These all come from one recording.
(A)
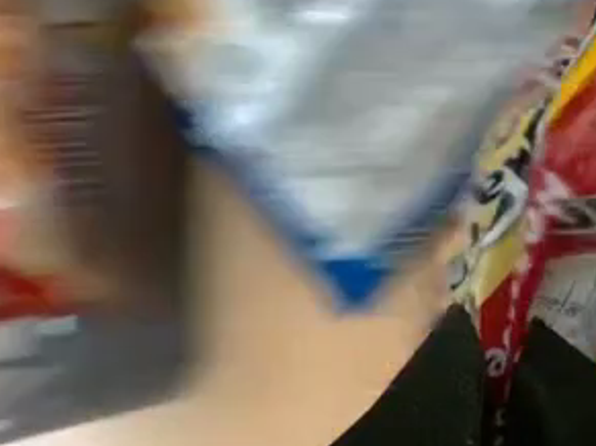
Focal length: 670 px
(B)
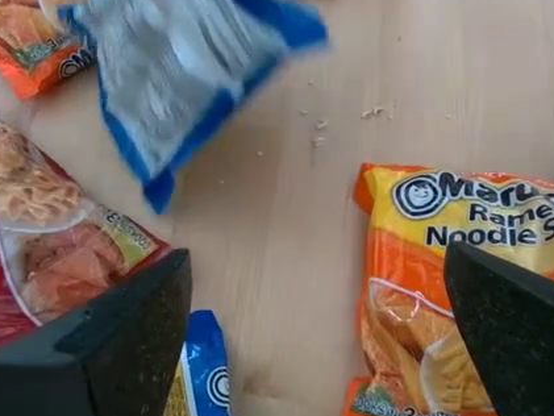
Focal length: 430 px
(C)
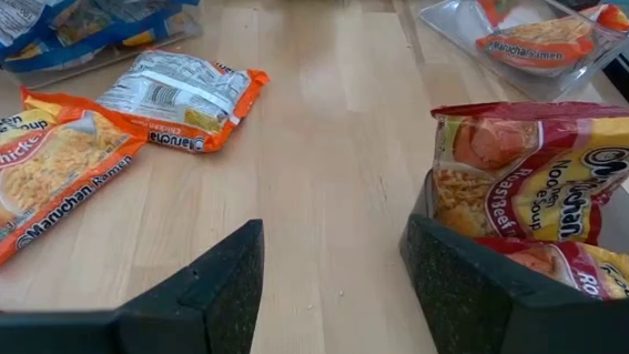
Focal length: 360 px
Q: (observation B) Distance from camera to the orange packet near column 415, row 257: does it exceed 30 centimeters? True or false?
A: false
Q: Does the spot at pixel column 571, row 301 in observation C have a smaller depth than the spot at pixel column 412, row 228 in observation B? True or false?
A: true
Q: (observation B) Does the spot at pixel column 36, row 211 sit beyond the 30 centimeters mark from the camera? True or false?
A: false
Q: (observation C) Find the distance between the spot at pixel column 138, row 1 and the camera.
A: about 36 centimeters
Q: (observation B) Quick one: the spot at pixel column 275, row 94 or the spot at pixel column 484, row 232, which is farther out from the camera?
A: the spot at pixel column 275, row 94
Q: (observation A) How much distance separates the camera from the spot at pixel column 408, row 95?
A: about 19 centimeters
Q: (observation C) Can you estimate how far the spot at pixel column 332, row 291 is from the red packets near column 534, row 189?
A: about 15 centimeters
